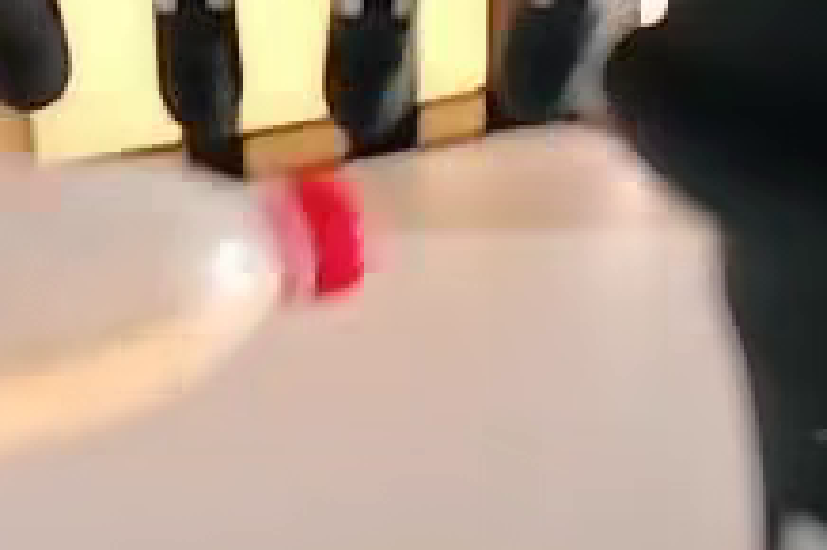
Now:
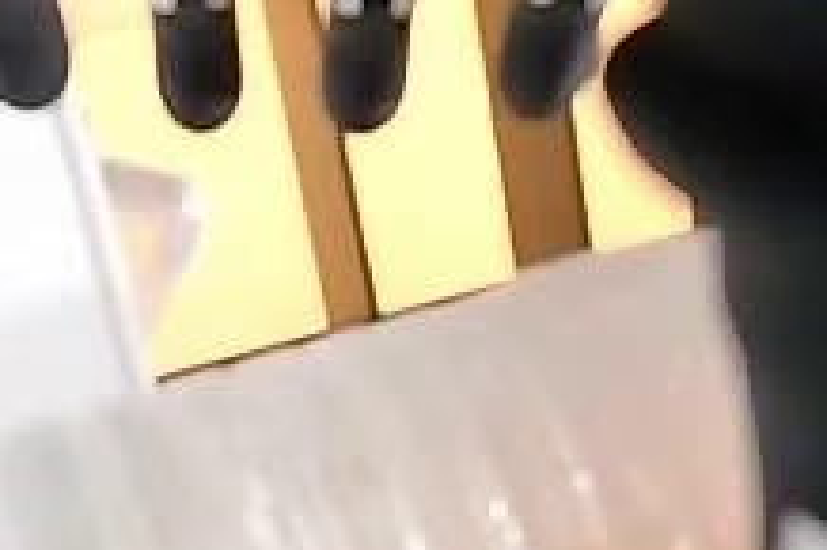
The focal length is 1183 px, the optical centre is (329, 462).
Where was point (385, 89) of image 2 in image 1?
on the gripper
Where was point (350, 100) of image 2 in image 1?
on the gripper
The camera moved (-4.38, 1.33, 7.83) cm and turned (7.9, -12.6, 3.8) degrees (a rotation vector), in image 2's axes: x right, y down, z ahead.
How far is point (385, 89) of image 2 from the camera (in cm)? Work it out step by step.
In image 1: it moves with the camera, so can't triangulate
Estimated depth ~ 18.7 cm
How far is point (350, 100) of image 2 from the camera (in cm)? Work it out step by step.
In image 1: it moves with the camera, so can't triangulate
Estimated depth ~ 18.9 cm
